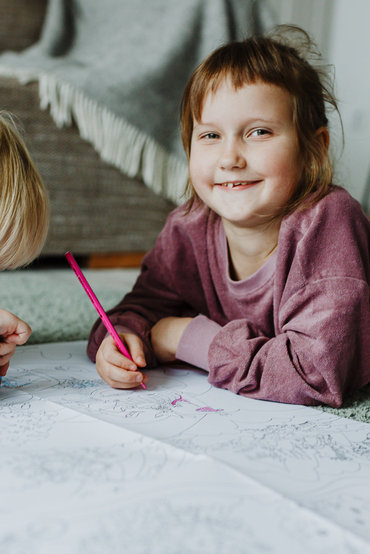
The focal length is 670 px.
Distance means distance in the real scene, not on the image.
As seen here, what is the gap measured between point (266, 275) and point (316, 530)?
0.43 metres

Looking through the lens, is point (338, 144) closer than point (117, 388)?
No

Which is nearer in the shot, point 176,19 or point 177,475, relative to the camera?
point 177,475

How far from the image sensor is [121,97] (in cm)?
153

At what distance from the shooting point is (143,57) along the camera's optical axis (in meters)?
1.63

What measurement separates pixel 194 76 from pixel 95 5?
1.17m

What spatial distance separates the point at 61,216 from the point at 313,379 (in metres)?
0.97

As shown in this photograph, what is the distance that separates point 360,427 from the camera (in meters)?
0.65

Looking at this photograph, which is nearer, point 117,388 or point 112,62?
point 117,388

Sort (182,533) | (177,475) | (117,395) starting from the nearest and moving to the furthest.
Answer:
(182,533) < (177,475) < (117,395)

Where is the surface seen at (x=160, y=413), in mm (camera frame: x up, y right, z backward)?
(-132, -24, -642)

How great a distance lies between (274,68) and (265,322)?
1.01 ft

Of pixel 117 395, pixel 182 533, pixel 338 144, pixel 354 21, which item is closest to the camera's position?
pixel 182 533

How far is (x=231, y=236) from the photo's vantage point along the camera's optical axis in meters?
0.86

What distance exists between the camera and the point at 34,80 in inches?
57.0

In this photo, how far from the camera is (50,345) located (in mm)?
890

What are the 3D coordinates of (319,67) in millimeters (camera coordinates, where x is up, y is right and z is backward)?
(274, 176, -869)

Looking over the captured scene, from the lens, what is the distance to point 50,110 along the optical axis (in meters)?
1.47

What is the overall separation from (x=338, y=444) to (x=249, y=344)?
0.17m

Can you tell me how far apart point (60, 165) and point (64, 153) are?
3 centimetres

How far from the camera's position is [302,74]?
0.80m

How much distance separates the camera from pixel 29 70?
147cm

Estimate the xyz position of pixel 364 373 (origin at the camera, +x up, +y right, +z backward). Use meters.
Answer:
(-0.11, 0.20, -0.74)
